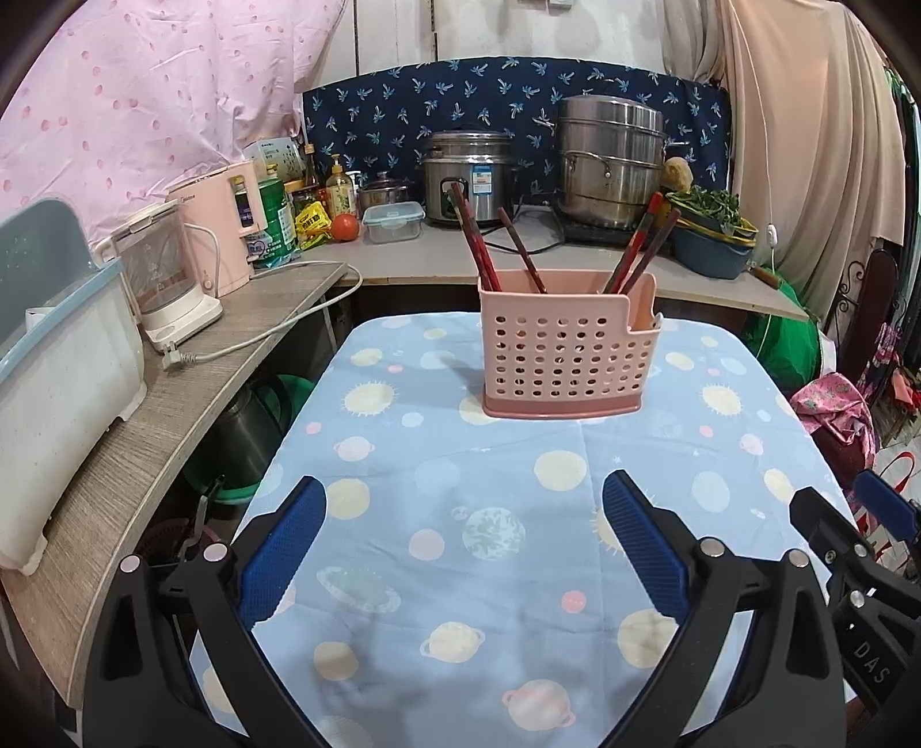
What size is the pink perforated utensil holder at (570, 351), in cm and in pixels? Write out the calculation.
True span ≈ 15.9 cm
Opposite edges: (569, 270), (572, 418)
Span in pixels = √((572 − 569)² + (418 − 270)²) = 148 px
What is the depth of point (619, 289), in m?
0.307
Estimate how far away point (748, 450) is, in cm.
30.1
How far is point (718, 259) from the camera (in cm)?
60.7
